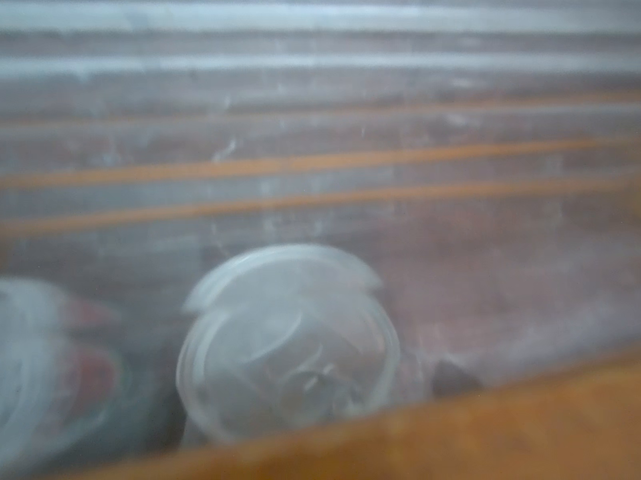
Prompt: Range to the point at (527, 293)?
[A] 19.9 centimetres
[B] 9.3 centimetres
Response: A

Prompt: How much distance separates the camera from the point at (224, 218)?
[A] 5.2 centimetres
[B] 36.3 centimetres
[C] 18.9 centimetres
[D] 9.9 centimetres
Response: C

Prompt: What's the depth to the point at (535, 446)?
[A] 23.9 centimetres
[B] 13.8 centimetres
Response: B

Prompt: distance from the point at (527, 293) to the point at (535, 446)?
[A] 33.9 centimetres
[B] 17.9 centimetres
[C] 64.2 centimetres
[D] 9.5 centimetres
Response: D

